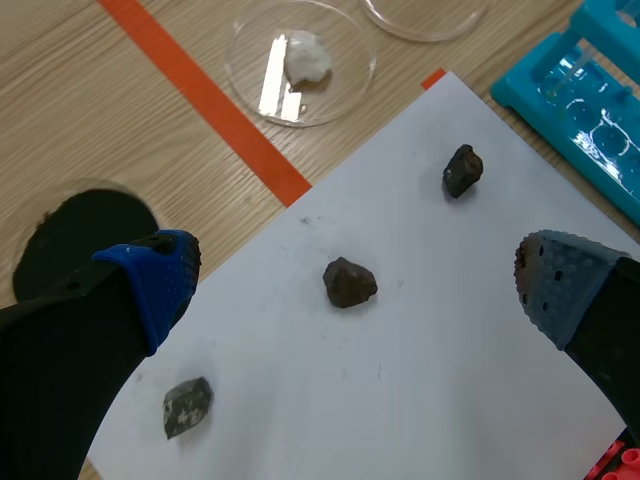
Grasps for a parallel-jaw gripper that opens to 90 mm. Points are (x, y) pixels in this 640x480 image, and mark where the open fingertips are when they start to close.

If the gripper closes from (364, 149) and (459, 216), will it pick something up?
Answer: No

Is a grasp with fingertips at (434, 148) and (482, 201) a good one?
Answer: Yes

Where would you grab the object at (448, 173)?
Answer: [[428, 153], [485, 200]]

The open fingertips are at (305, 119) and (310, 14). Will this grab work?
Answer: Yes

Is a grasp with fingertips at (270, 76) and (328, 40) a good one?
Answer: Yes

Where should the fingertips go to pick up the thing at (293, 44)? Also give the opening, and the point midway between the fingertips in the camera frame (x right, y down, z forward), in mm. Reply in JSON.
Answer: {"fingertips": [[268, 63], [346, 64]], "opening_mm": 48, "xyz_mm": [-10, -113, 242]}

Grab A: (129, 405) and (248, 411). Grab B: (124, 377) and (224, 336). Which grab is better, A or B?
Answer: A

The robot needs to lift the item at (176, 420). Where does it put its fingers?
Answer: [[151, 413], [232, 395]]

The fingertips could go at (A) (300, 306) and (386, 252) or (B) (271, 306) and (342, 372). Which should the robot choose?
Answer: A

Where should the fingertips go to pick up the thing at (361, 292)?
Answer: [[311, 255], [386, 311]]

